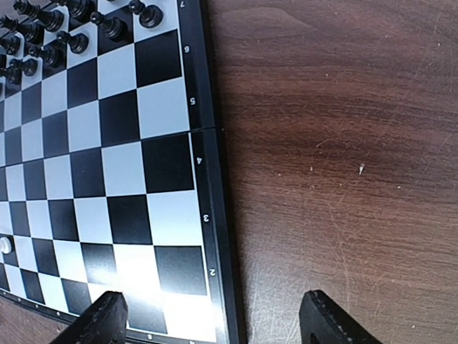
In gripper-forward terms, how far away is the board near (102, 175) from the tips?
0.10 metres
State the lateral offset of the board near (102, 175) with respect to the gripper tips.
left 0.07 metres
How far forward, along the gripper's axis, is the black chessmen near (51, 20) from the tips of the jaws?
0.16 metres
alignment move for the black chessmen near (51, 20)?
left 0.13 metres and up 0.10 metres
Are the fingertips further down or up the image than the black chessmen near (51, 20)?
down
